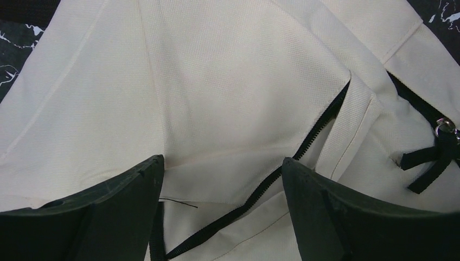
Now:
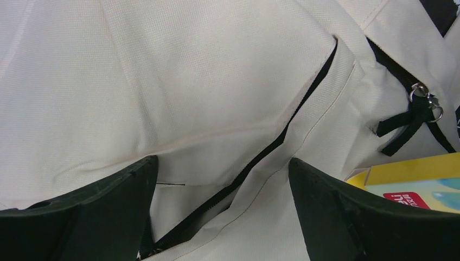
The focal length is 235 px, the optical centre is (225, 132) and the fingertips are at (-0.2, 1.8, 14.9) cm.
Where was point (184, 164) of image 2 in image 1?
[199, 180]
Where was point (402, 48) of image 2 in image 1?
[424, 82]
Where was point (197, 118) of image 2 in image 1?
[216, 136]
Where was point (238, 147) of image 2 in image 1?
[252, 166]
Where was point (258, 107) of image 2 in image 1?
[273, 131]
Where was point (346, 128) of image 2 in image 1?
[368, 158]
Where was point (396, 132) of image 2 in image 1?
[423, 167]
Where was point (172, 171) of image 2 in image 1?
[186, 186]
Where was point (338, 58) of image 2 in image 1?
[353, 90]
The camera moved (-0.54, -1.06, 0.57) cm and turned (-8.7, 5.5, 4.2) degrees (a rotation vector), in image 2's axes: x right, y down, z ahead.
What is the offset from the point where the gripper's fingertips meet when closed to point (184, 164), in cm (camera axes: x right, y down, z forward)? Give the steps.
In image 1: (199, 180)
Lens distortion: small
Corrected for the turn = (199, 180) rotated by (8.7, -5.5, -4.2) degrees = (179, 147)
Shift in y = 147 - 164 = -17 px
Pixels from centre = 147 - 132 = 15 px
Depth = (focal length * move down - pixels from centre * move ahead) / shift = (235 * (-1.06) - 15 * 0.57) / (-17) = (-249.1 - 8.55) / (-17) = -257.65 / (-17) = 15.2 cm
Right of the camera = (x - centre x) * depth / focal length = (184 - 225) * 15.2 / 235 = -2.7 cm
Down from the camera = (y - centre y) * depth / focal length = (164 - 132) * 15.2 / 235 = 2.1 cm
Offset = (right, down, depth) - fingertips = (-2.7, 2.1, 15.2) - (-0.2, 1.8, 14.9) = (-2.5, 0.3, 0.3) cm
Between the fingers? maybe
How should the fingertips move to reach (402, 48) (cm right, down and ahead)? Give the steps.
In image 1: (424, 82)
Lens distortion: small
Corrected for the turn = (424, 82) rotated by (8.7, -5.5, -4.2) degrees = (391, 35)
Shift in y = 35 - 48 = -13 px
Pixels from centre = 35 - 132 = -97 px
Depth = (focal length * move down - pixels from centre * move ahead) / shift = (235 * (-1.06) - (-97) * 0.57) / (-13) = (-249.1 - (-55.29)) / (-13) = -193.81 / (-13) = 14.9 cm
Right of the camera: about 11.4 cm
Down from the camera: about -5.4 cm
Offset = (right, down, depth) - fingertips = (11.4, -5.4, 14.9) - (-0.2, 1.8, 14.9) = (11.6, -7.2, 0.0) cm
Between the fingers? no
